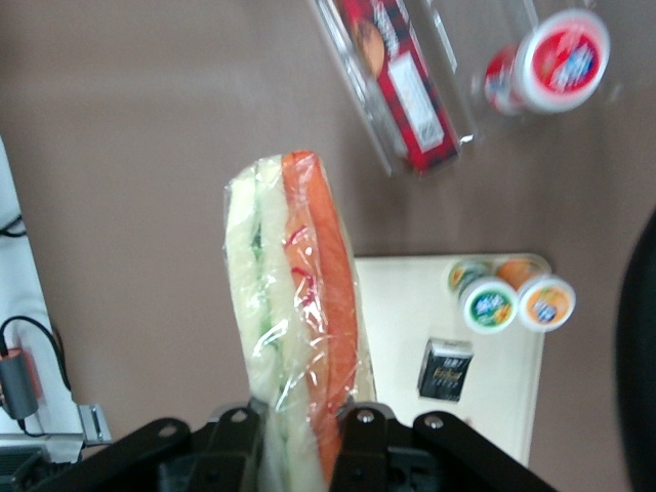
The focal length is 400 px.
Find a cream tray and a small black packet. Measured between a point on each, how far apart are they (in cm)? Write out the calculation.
Cream tray: pixel (399, 338), depth ≈ 50.8 cm
Small black packet: pixel (446, 370), depth ≈ 48.7 cm
Difference across the image ≈ 6.5 cm
Depth difference = 50.8 − 48.7 = 2.1 cm
Distance = √(difference across the image² + depth difference²) = √(6.5² + 2.1²) = 6.8 cm
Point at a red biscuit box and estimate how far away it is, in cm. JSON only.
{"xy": [395, 83], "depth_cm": 32.0}
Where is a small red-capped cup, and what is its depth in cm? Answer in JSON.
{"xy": [549, 64], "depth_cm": 25.8}
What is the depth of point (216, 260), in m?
0.489
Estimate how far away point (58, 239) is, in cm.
49.0
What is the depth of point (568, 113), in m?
0.422
